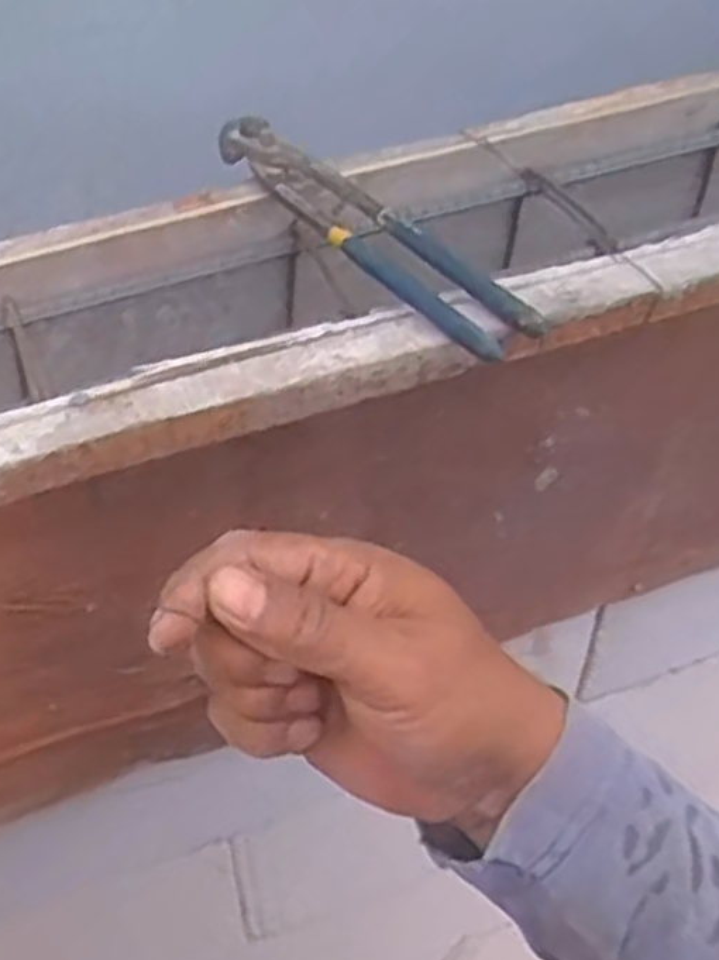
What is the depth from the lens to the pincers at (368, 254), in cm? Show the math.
Edge pixels: (234, 119), (537, 338)
Physical size parallel to the image plane ≈ 19.0 cm
Size in the image = √((537 - 234)² + (338 - 119)²) = 374 px
Focal length ≈ 1040 px
Depth = focal length · physical size / size in the image = 1040 · 19.0 / 374 = 52.8 cm
